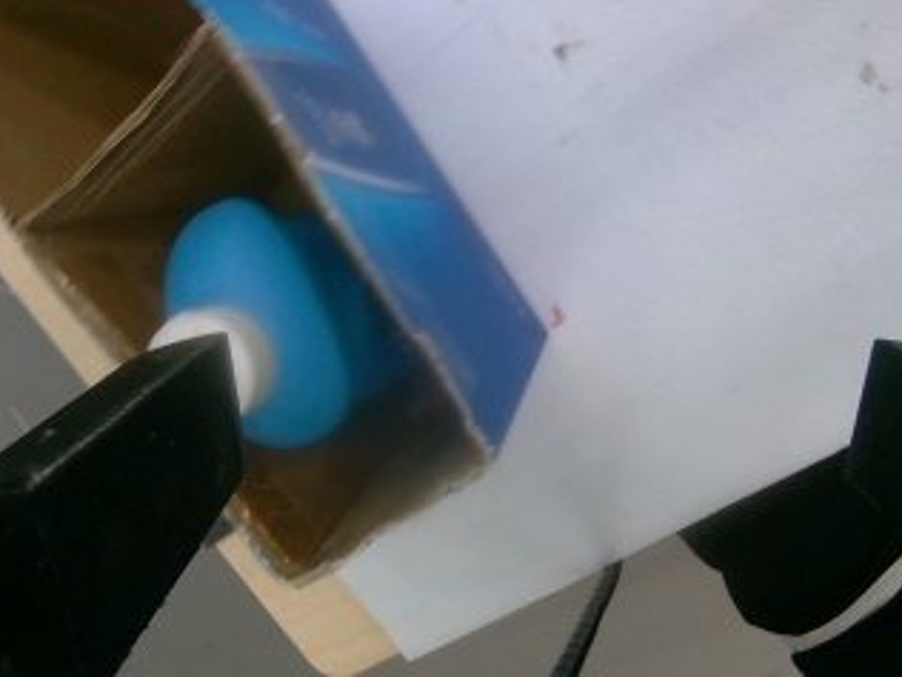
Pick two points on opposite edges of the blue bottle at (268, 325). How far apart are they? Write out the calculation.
Real size ≈ 7.9 cm
Edges: (192, 223), (341, 421)
Size in the image = sqrt((341 - 192)^2 + (421 - 223)^2) = 248 px
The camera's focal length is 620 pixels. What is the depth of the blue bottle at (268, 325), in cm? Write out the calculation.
Depth = focal length * real size / size in the image = 620 * 7.9 / 248 = 19.8 cm
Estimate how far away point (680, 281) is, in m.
0.327
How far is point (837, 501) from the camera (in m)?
0.428
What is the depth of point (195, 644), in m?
1.327
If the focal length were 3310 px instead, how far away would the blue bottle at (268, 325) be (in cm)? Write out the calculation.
Depth = focal length * real size / size in the image = 3310 * 7.9 / 248 = 105.4 cm
